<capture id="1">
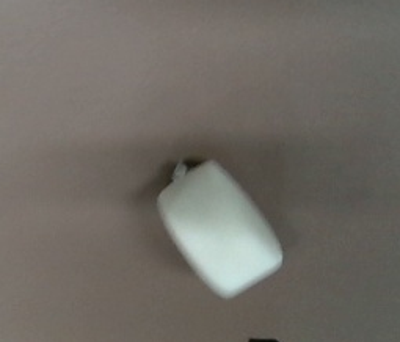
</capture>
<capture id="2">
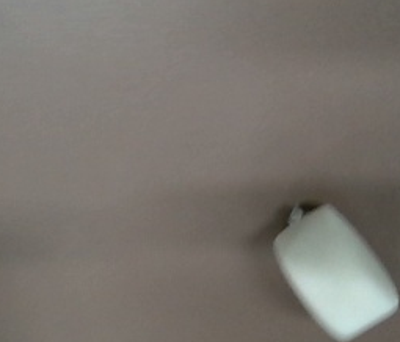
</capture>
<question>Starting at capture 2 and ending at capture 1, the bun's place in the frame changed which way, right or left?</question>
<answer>Left.</answer>
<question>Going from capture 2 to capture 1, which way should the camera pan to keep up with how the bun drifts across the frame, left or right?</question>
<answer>Left.</answer>
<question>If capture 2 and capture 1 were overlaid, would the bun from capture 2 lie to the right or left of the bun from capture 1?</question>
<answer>Right.</answer>
